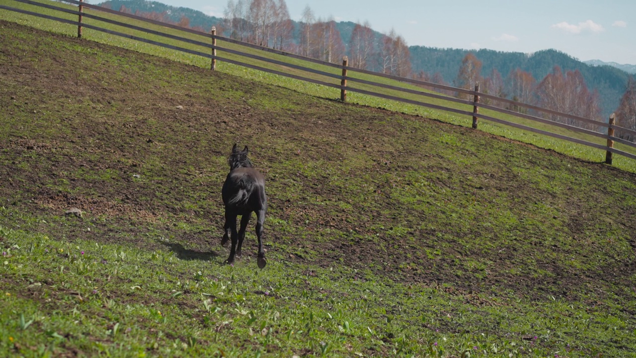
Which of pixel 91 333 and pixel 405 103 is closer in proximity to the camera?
pixel 91 333

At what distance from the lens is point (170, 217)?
1055 centimetres

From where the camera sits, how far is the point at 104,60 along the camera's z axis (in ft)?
65.1

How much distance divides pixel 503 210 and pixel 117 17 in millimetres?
55917

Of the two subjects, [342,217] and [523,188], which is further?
[523,188]

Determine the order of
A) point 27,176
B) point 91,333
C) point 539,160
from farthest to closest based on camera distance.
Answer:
point 539,160 → point 27,176 → point 91,333

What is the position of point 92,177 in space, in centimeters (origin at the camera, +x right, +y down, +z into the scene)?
(-495, -4, 1162)

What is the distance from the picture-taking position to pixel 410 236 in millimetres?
11359

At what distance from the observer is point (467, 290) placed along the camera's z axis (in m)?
9.39

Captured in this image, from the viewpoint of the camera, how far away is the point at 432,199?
13.6 metres

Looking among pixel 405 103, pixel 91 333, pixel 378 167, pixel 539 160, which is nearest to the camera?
pixel 91 333

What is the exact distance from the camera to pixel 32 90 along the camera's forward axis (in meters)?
15.8

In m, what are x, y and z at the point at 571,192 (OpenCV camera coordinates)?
(7.42, 0.40, 15.55)

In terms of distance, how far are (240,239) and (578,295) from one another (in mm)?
6306

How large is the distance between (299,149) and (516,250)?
21.8ft

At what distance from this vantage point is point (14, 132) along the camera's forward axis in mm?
12977

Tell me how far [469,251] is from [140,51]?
1939cm

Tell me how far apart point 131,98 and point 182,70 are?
4.32 m

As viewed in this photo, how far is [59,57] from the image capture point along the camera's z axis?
62.4 ft

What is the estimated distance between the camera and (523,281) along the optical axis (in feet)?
33.3

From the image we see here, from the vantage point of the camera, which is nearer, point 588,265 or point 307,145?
point 588,265

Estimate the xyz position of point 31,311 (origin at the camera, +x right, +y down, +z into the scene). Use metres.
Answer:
(-2.42, 1.12, 4.49)

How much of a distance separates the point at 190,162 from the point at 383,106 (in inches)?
463
